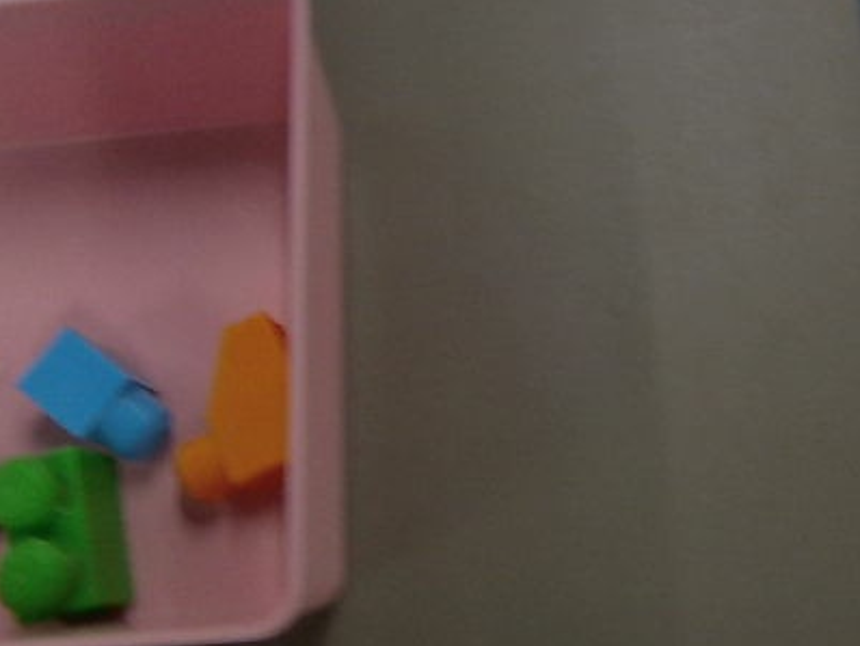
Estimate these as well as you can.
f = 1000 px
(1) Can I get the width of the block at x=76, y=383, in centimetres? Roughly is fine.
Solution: 3 cm
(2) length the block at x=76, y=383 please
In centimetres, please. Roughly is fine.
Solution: 6 cm
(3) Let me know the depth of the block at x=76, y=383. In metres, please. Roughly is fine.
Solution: 0.41 m
